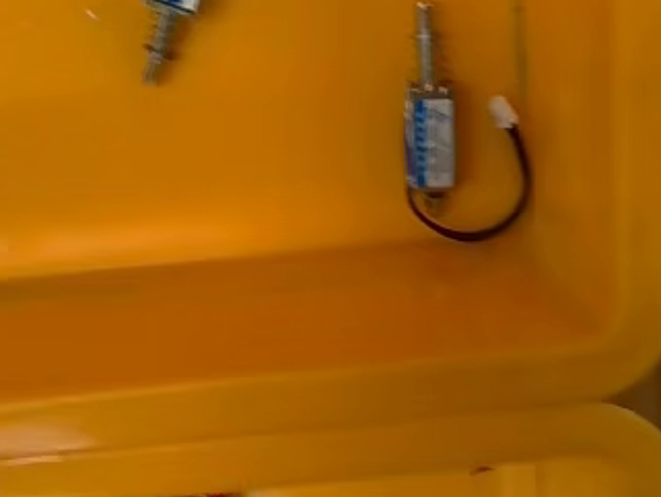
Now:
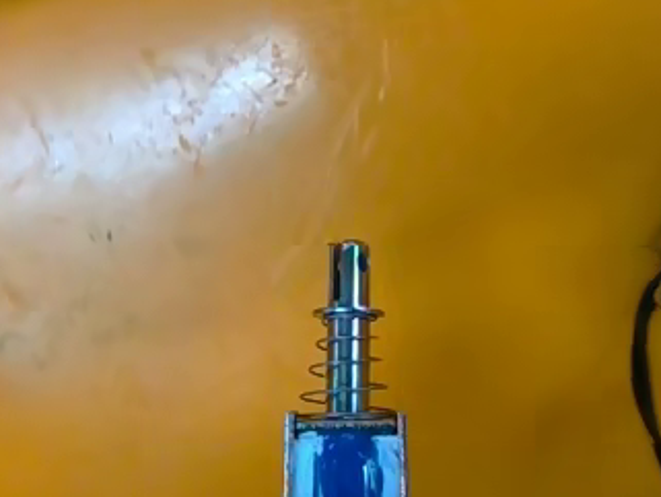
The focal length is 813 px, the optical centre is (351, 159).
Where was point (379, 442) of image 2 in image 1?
out of view
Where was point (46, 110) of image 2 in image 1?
out of view
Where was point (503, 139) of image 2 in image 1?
out of view
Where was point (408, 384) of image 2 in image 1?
out of view
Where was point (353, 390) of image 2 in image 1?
out of view
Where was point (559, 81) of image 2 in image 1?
out of view
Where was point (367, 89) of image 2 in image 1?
out of view
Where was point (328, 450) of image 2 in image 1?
out of view
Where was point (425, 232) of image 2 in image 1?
out of view
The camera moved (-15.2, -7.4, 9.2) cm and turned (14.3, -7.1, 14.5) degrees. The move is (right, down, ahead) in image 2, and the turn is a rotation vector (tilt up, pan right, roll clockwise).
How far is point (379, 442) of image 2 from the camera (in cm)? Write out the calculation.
In image 1: out of view, so can't triangulate
Estimated depth ≈ 10.0 cm
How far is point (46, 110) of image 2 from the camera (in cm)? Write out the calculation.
In image 1: out of view, so can't triangulate
Estimated depth ≈ 15.3 cm
